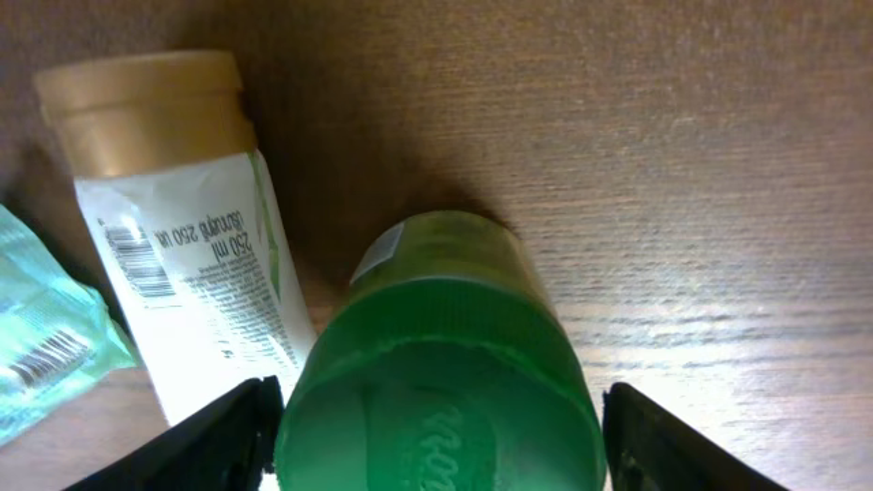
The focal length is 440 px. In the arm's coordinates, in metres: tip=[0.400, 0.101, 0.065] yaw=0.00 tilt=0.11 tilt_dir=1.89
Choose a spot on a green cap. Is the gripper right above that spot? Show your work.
Green cap: pixel (437, 368)
Where the gripper would land: (431, 406)
Offset right in the picture ≈ 0.002 m
Offset up in the picture ≈ 0.017 m
Picture right, in the arm's axes = (cos(yaw), sin(yaw)) = (cos(0.00), sin(0.00)) = (1.000, 0.000)
Picture up, in the arm's axes = (-sin(yaw), cos(yaw)) = (0.000, 1.000)
Move = offset right × picture right + offset up × picture up = 0.002 × (1.000, 0.000) + 0.017 × (0.000, 1.000) = (0.002, 0.017) m
Goal = tip + move = (0.400, 0.101) + (0.002, 0.017) = (0.402, 0.118) m
Distance to move = √(0.002² + 0.017²) = 0.017 m
Lined up (within 0.02 m)? 0.017 < 0.02, so yes
